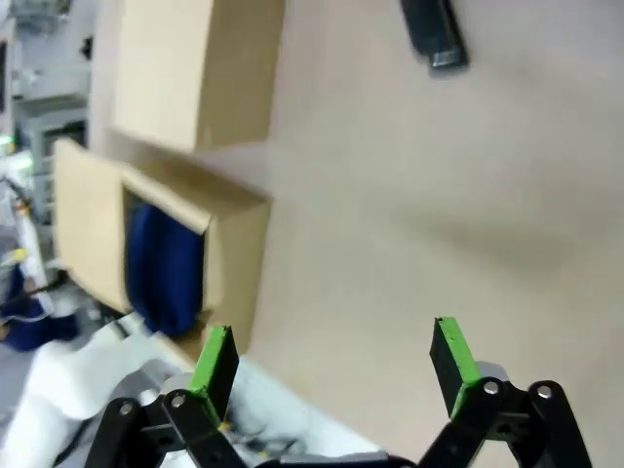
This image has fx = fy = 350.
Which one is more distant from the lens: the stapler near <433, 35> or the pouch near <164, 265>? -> pouch
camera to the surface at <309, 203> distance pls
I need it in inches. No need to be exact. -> 14
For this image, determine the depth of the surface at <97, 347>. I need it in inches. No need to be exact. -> 23
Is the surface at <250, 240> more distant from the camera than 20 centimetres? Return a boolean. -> true
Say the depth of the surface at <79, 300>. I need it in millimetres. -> 2103
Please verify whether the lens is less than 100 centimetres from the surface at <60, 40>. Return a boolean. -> false
